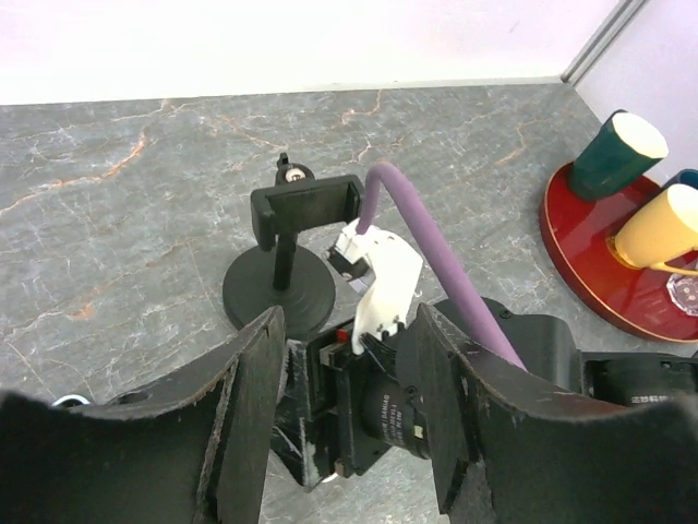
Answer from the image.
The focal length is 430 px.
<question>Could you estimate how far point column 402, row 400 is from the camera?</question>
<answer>around 24.0 centimeters</answer>
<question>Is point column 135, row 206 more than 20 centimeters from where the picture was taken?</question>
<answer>yes</answer>
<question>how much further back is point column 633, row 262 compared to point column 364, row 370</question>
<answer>around 33.7 centimeters</answer>
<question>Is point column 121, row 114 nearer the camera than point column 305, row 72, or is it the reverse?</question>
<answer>point column 121, row 114</answer>
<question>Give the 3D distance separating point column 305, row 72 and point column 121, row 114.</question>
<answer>around 25.3 centimeters</answer>
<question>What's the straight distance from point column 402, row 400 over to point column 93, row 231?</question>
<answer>around 35.6 centimeters</answer>
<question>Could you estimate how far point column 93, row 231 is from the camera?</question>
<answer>around 42.0 centimeters</answer>
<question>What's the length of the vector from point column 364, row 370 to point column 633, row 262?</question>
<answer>around 51.5 centimeters</answer>
